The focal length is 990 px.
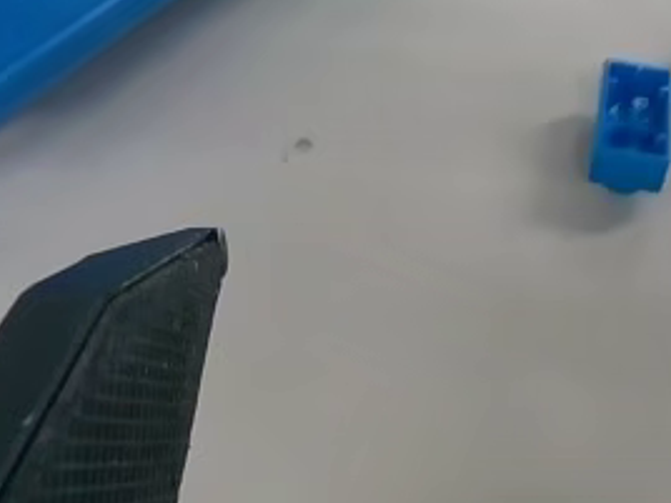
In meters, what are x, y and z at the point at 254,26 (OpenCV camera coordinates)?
(-0.018, -0.051, 0.227)

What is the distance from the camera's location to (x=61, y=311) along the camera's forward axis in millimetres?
77

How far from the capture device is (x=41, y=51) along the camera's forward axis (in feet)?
0.627

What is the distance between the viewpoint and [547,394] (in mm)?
158

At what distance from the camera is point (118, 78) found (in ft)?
0.711

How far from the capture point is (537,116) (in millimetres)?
203

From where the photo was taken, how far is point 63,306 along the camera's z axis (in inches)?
3.07

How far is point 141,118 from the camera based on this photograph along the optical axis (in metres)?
0.207

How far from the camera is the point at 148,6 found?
0.207 meters

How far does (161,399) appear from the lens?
0.087m
